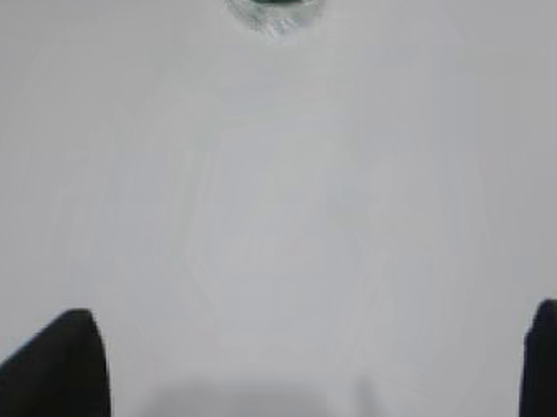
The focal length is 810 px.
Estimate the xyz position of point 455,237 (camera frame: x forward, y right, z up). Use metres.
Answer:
(0.383, 0.084, -0.014)

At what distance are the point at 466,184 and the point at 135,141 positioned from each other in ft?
0.545

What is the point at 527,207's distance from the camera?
1.290ft

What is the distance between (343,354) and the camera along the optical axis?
13.76 inches

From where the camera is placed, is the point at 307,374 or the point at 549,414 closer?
the point at 549,414

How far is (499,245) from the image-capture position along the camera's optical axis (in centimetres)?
38.1

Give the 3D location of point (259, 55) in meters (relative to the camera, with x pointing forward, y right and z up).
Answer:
(0.445, -0.010, 0.084)

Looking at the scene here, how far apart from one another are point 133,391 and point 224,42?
204 mm

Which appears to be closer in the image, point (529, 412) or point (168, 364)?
point (529, 412)

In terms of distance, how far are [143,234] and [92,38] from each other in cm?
13.0

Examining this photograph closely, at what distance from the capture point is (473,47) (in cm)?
45.3

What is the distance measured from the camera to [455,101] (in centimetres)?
43.0

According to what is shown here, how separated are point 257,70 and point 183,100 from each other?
4.5cm

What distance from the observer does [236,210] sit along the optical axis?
0.388 meters

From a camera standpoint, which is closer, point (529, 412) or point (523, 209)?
point (529, 412)

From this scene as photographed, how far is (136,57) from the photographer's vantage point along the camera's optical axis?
44.0 cm

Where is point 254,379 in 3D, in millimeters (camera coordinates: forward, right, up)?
(338, -10, -71)

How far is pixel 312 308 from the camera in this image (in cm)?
36.1

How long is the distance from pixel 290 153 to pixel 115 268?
0.104 m

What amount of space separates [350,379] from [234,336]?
52 mm

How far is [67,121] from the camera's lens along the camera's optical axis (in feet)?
1.356
